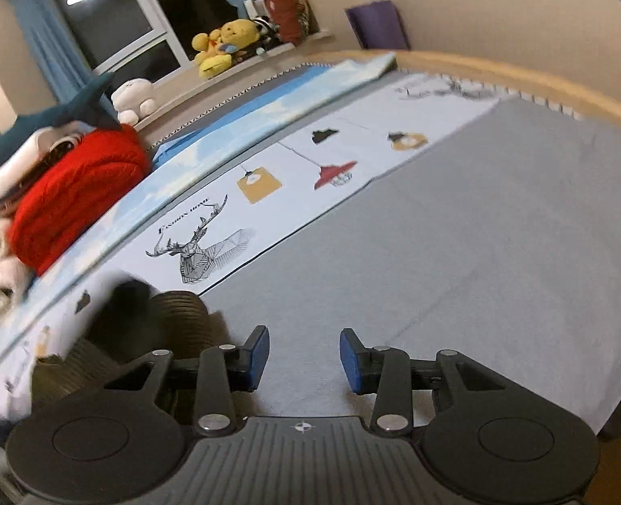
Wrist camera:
Which of pixel (458, 53) and pixel (406, 186) is at the front, depth-wise? Answer in JSON. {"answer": "pixel (406, 186)"}
Based on this photo, what's the distance between pixel (293, 218) and pixel (205, 171) in meters? Roughly is fine. Answer in JSON. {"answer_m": 0.36}
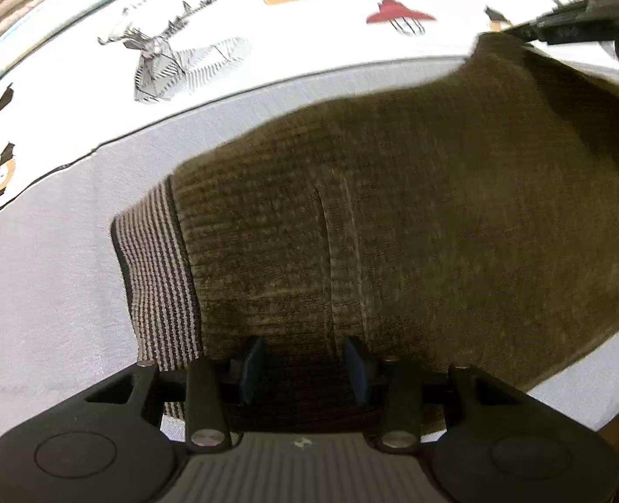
Which of pixel (130, 485) and pixel (107, 349) is at the front, depth-wise? Answer in JSON. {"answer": "pixel (130, 485)"}
Based on this photo, what's the distance between pixel (506, 467) and pixel (318, 311) in meters? Roughly is fine. Answer in JSON. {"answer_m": 0.11}
